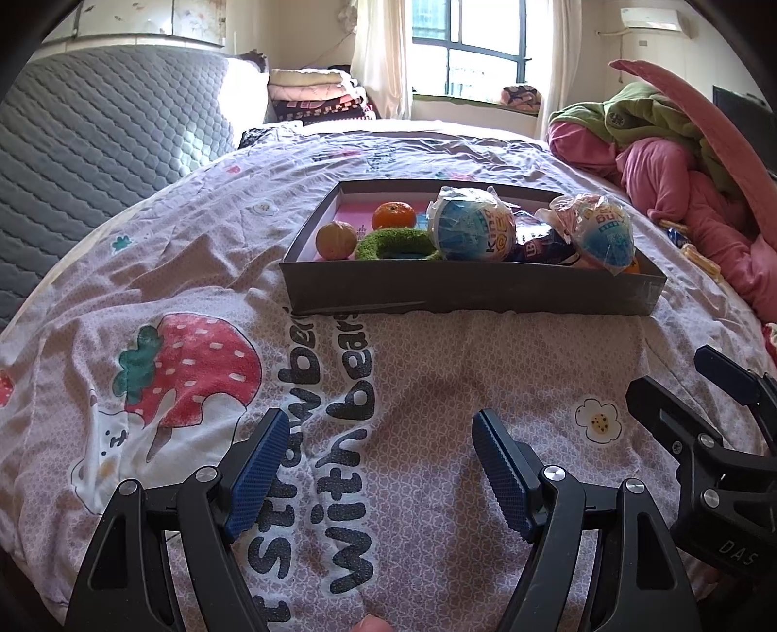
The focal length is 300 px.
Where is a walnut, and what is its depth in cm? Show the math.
Position in the image: (335, 240)
Edge pixels: (315, 240), (358, 240)
Span in the image = 358 - 315 = 43 px
True span ≈ 3.3 cm
Depth = focal length · true span / span in the image = 300 · 3.3 / 43 = 23.0 cm
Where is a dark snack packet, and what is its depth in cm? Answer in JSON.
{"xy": [543, 245], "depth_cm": 19.1}
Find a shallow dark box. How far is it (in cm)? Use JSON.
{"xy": [466, 291], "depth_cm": 17.9}
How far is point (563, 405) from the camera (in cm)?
13.6
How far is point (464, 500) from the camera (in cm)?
10.2
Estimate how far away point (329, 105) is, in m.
1.428
